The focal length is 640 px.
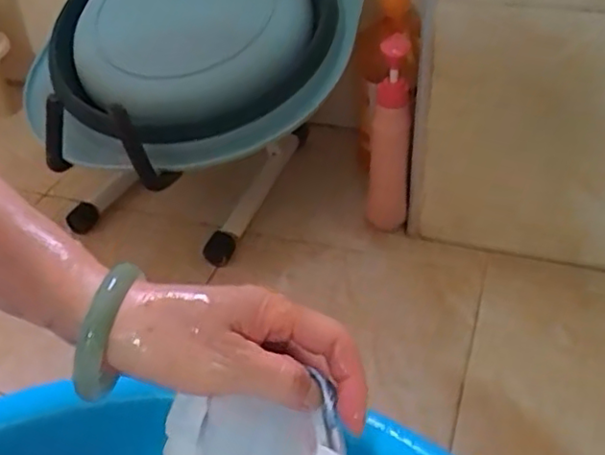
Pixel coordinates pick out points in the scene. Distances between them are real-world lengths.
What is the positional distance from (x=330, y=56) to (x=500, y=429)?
40.3 centimetres

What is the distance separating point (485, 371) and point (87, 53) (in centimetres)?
54.2

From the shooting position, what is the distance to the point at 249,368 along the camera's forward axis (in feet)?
0.947

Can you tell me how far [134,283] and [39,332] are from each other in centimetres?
43.2

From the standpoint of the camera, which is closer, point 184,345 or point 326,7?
point 184,345

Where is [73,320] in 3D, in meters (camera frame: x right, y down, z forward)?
(-0.104, 0.042, 0.291)

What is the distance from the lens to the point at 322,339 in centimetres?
31.3

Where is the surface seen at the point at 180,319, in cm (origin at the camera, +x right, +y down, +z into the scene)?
(-5.6, 4.2, 29.1)

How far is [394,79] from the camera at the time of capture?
67.8 cm

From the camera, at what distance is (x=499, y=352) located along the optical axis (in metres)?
0.628

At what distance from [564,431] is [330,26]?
1.510 feet

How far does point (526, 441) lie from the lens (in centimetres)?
54.9

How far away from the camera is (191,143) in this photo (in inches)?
25.45

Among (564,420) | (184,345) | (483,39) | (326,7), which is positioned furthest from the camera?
(326,7)

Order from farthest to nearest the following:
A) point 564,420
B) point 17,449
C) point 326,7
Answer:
1. point 326,7
2. point 564,420
3. point 17,449

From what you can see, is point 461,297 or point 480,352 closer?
point 480,352

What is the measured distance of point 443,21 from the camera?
24.77 inches

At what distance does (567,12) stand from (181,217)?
51.3 cm

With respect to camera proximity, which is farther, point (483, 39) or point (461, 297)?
point (461, 297)

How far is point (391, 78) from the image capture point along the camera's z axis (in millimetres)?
681

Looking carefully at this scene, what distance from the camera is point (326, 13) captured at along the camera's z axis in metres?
0.689

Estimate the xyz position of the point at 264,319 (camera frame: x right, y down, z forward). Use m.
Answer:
(-0.018, 0.043, 0.303)

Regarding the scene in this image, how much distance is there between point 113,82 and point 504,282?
48.2cm
